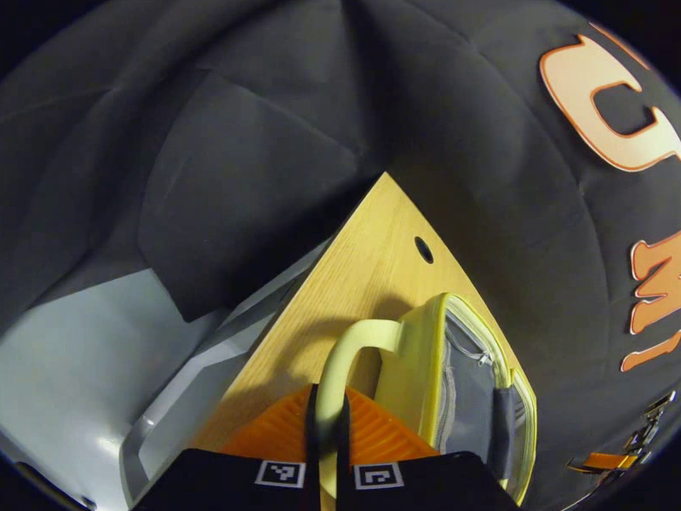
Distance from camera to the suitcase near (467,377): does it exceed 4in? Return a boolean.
true
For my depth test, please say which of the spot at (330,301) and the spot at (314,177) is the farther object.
The spot at (314,177) is deeper.
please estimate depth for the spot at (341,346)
Maybe 5.7in.
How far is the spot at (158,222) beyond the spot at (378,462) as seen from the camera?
That's about 18.3in.
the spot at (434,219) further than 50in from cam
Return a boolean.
false
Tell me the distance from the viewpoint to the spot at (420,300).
About 13.6in from the camera.
